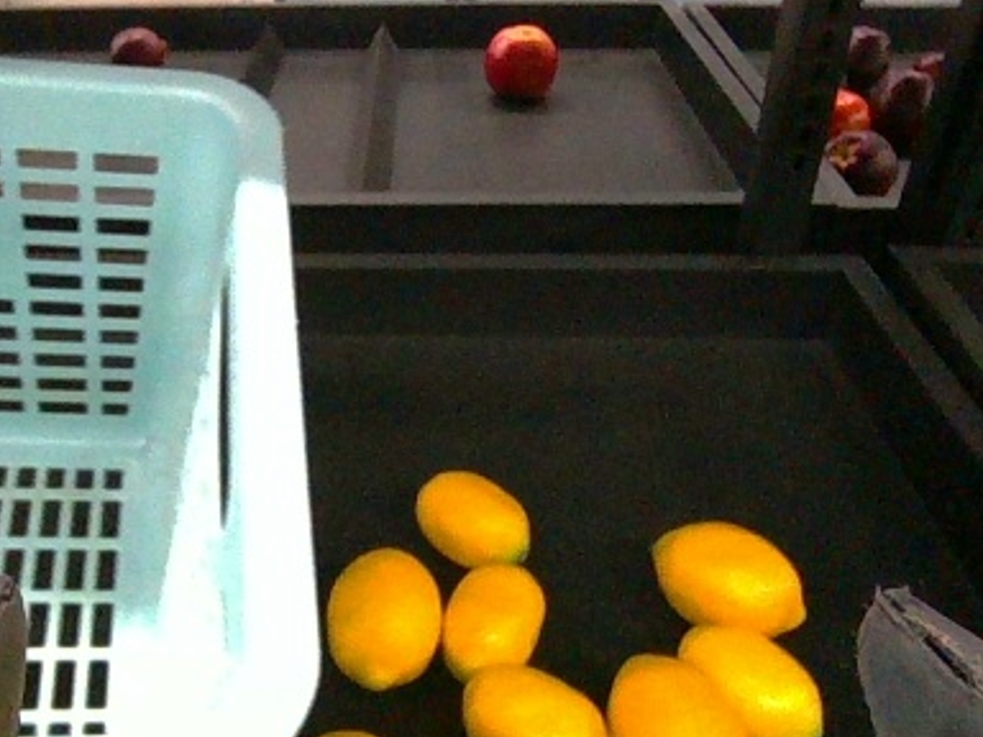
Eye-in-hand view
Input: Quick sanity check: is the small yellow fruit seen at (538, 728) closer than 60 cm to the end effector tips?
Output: Yes.
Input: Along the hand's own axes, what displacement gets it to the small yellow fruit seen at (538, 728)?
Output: Right by 7.8 cm, down by 31.8 cm and forward by 27.1 cm.
